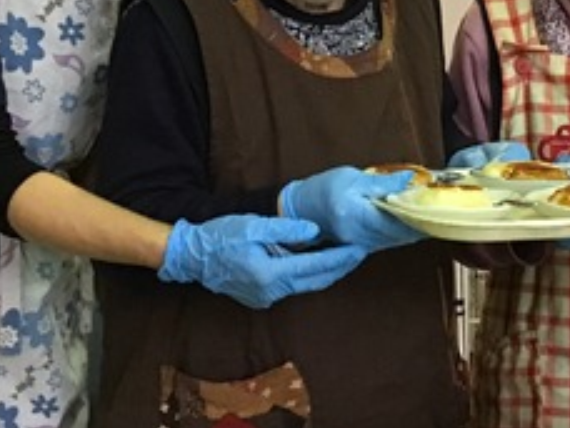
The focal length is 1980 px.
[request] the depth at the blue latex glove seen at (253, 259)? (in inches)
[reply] 68.6 inches from the camera.
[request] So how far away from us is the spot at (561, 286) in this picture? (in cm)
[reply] The spot at (561, 286) sits about 216.3 centimetres away.
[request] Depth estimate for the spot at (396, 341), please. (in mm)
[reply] 1938 millimetres from the camera.
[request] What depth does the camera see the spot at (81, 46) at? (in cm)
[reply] The camera is 198.4 centimetres from the spot at (81, 46).
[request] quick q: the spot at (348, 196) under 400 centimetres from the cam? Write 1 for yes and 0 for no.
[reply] 1
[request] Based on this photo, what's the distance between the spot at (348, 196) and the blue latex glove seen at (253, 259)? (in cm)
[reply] Somewhere around 10.0 centimetres.
